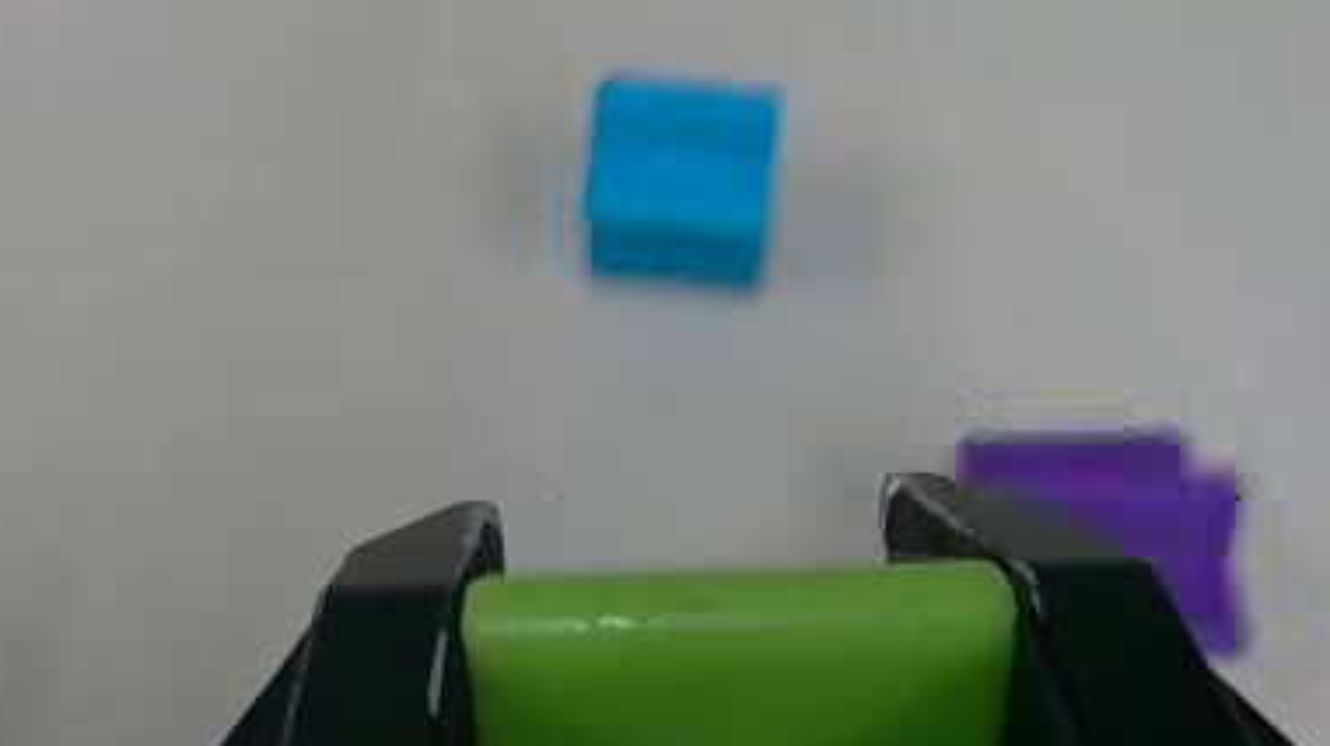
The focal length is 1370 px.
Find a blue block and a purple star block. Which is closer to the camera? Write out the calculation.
Blue block: pixel (684, 148), depth ≈ 23.2 cm
Purple star block: pixel (1128, 488), depth ≈ 18.0 cm
Comparison: 18.0 < 23.2
Answer: purple star block
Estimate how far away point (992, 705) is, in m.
0.072
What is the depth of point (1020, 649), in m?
0.071
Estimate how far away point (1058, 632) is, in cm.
6.9
